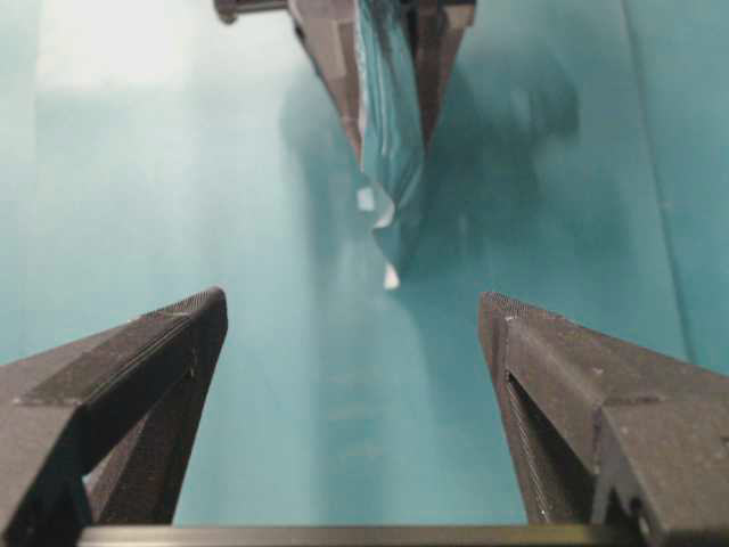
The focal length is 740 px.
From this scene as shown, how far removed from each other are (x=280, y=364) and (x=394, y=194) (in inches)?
5.05

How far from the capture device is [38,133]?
0.421m

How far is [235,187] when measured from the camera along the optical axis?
1.333ft

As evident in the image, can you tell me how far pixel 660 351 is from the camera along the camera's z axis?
1.229ft

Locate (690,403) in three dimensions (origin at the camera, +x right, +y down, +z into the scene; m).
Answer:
(0.040, 0.014, 0.089)

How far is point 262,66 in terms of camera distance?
42.4cm

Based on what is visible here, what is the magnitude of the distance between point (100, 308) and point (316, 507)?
0.154 meters

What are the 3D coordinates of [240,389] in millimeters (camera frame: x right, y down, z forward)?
(-61, 54, 380)

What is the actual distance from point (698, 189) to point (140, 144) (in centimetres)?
30.6

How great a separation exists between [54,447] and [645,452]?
0.216ft

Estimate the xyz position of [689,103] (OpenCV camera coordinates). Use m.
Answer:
(0.182, -0.100, 0.407)

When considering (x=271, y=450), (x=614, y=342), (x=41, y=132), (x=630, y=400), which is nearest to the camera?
(x=630, y=400)

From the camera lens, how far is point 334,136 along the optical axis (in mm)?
411

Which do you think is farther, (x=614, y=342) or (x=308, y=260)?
(x=308, y=260)

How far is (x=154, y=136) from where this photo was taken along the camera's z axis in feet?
1.366

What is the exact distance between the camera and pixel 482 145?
15.99 inches

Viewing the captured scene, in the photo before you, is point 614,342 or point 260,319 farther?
point 260,319

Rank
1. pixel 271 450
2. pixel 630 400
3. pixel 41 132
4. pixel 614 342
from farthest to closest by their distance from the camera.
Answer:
pixel 41 132
pixel 271 450
pixel 614 342
pixel 630 400

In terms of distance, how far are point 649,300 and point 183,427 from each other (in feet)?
1.014

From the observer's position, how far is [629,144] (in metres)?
0.402

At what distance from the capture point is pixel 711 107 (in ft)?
1.331

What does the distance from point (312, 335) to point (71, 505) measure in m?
0.293

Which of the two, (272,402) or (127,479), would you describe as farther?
(272,402)
